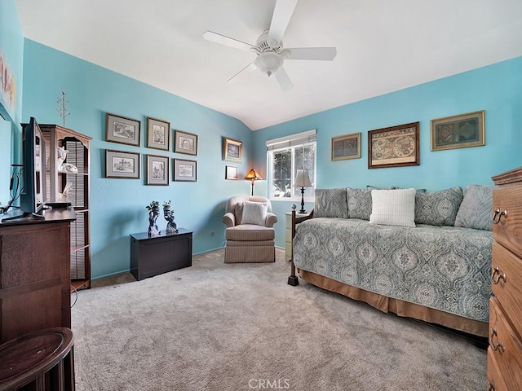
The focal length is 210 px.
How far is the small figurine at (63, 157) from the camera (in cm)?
206.4
